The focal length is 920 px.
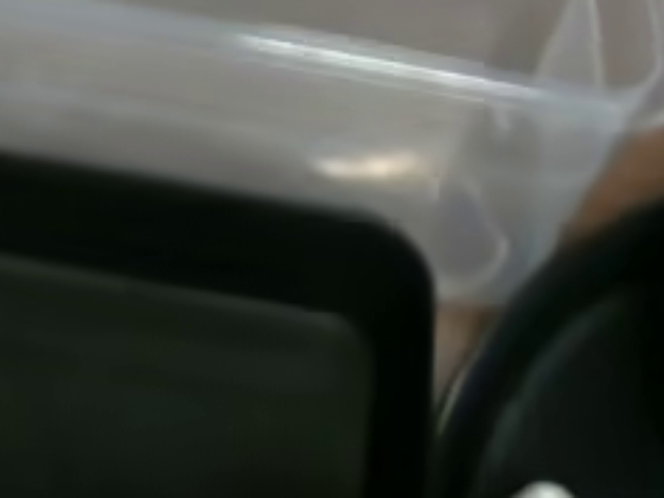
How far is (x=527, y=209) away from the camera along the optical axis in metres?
0.252

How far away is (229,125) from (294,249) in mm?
48

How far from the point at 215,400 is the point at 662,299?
14.9cm

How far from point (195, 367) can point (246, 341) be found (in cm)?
1.7

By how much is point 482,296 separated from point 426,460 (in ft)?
0.289

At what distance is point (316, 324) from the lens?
0.929 feet

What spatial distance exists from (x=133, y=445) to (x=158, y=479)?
12 mm

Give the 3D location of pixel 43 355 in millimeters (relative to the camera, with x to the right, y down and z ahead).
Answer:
(-84, 31, 265)

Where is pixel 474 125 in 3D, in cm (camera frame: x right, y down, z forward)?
(3.5, -3.1, 22.5)

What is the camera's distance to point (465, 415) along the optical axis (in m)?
0.257

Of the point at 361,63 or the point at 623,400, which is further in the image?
the point at 623,400

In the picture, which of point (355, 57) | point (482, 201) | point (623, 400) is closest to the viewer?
point (355, 57)

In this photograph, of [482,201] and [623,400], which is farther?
[623,400]

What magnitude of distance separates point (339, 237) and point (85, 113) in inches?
3.11

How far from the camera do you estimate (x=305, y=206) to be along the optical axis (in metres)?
0.261

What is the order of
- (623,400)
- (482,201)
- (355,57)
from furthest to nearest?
(623,400) → (482,201) → (355,57)

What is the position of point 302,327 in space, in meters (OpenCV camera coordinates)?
(-0.009, 0.024, 0.282)

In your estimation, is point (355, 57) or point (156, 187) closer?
point (355, 57)

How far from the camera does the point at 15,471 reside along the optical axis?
24.3 cm

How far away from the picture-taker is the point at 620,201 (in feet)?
1.094

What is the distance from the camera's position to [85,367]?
0.264 metres

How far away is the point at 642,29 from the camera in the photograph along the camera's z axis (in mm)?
242

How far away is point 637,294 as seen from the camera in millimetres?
303
